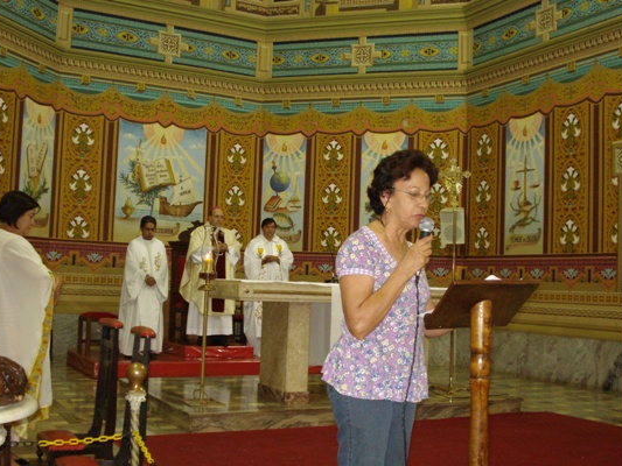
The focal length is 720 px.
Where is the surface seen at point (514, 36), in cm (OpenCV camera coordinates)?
(301, -291, 1068)

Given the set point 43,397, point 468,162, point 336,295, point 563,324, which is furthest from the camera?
point 468,162

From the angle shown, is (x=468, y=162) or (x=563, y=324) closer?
(x=563, y=324)

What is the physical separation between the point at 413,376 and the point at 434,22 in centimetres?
1008

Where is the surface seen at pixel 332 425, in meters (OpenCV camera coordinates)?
(0.18, 1.67, 6.23)

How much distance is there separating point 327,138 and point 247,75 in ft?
5.82

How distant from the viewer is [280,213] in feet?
39.4

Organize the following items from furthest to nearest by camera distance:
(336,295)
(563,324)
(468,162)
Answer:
(468,162)
(563,324)
(336,295)

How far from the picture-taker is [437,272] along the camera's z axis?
11359 mm

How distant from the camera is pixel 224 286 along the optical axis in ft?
21.3

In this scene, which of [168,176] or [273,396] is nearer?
[273,396]

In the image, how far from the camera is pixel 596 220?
30.2 feet

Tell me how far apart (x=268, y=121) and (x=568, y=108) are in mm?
4907

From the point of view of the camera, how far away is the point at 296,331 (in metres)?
6.54

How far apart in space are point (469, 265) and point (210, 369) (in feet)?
15.2

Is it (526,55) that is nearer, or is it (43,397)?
(43,397)

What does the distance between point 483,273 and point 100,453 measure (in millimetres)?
8017

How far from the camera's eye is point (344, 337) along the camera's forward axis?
8.08ft

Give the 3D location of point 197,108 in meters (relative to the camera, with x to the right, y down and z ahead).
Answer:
(-1.87, -2.05, 11.92)

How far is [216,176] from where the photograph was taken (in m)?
11.9

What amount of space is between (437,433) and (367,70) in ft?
24.1

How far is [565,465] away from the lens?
5.03 metres

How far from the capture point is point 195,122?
11883 millimetres
